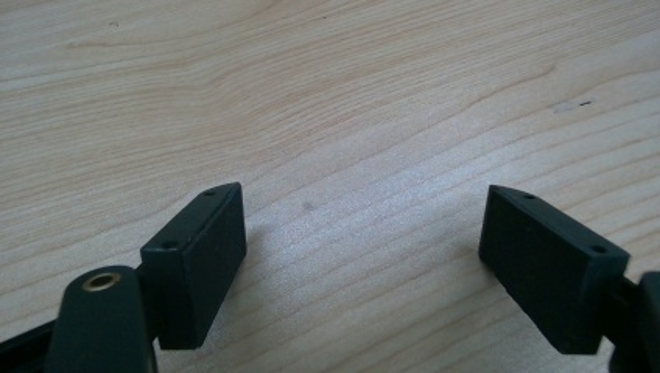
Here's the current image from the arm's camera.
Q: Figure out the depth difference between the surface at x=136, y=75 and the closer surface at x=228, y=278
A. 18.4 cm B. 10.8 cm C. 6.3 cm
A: C
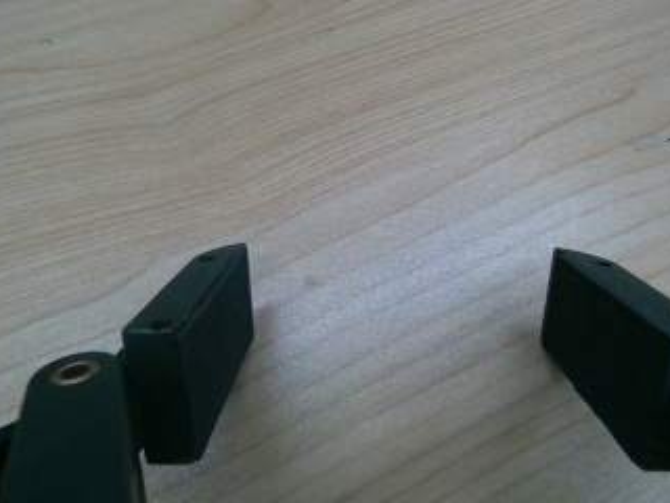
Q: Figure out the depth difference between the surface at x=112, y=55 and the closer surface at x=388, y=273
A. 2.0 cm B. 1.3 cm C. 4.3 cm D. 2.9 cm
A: C
